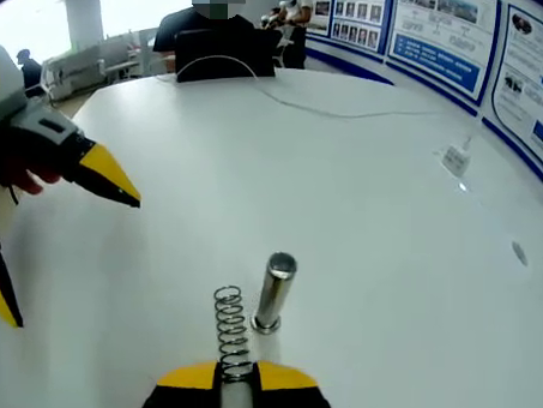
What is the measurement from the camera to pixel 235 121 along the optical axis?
32.4 cm

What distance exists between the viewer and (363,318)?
139 millimetres

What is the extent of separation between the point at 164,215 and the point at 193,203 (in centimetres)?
2.6

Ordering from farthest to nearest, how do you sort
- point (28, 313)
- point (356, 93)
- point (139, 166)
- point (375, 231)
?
point (356, 93) > point (139, 166) > point (375, 231) > point (28, 313)

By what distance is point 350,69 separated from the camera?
2.87m

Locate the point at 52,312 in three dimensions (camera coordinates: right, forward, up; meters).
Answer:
(-0.142, 0.107, -0.066)

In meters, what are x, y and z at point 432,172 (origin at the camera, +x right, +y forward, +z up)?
(0.229, 0.306, 0.054)

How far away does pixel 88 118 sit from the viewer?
1.128ft

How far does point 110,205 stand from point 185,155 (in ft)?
0.31

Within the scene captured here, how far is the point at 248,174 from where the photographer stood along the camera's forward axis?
0.23 meters

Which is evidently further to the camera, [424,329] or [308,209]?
[308,209]

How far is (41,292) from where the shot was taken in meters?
0.11

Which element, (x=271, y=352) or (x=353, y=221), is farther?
(x=353, y=221)

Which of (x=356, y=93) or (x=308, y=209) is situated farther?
(x=356, y=93)

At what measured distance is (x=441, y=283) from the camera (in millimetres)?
166

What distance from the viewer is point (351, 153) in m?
0.29

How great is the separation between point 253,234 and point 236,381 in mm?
101

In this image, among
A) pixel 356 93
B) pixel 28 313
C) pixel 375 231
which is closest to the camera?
pixel 28 313

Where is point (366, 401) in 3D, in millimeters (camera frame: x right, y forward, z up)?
(57, 99, -103)

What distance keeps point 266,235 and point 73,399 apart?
0.17m

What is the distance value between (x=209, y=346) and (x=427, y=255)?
187 mm

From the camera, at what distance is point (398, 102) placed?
0.58 m
